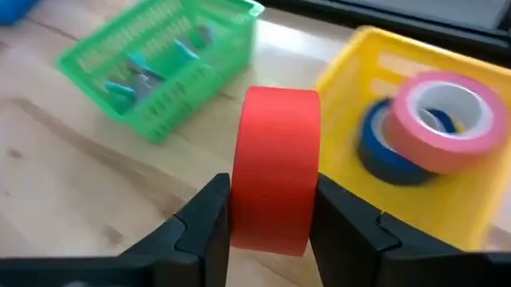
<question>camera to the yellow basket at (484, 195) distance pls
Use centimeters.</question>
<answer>Roughly 16.9 cm from the viewpoint.</answer>
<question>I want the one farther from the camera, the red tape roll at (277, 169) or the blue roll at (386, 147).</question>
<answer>The farther one is the blue roll.</answer>
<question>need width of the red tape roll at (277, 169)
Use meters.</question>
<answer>About 0.024 m.</answer>
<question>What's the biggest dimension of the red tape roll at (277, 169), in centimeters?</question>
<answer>Best guess, 5.4 cm.</answer>
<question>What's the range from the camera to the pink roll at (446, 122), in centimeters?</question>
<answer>Around 21.0 cm.</answer>
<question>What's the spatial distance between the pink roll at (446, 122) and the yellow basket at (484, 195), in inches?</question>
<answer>Approximately 2.3 in.</answer>
